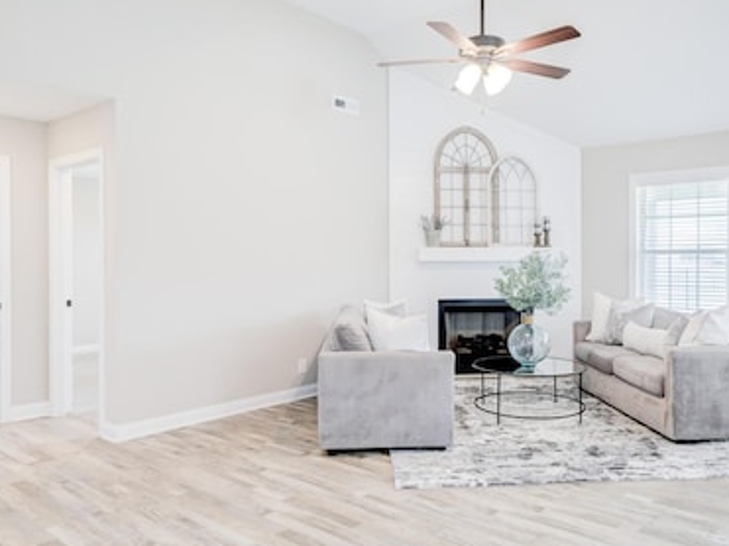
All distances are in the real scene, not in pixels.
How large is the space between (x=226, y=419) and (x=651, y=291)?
14.0 ft

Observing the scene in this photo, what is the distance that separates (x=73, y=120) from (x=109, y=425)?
7.61 ft

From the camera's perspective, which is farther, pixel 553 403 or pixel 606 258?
pixel 606 258

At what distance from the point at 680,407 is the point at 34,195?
5.20m

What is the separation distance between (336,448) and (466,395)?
1829mm

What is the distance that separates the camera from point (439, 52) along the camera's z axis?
5964mm

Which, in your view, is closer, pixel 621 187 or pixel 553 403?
pixel 553 403

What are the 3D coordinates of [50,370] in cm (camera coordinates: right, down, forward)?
(-254, 78, 548)

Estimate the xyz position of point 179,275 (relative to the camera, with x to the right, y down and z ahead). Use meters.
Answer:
(-1.37, 0.01, 4.93)

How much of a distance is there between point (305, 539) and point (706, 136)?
17.0ft

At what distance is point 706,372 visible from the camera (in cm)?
406

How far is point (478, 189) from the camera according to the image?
265 inches

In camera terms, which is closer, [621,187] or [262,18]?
[262,18]

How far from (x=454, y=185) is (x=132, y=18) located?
3.49 meters

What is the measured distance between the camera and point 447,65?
20.0ft

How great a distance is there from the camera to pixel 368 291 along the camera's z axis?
20.9 feet

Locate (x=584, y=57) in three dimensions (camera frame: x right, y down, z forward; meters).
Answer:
(1.90, -1.86, 5.18)

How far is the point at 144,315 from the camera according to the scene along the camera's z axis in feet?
15.5

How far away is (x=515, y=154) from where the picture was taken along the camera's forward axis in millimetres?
6674

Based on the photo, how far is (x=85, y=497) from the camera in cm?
366

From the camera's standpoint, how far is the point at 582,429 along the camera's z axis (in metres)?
4.49
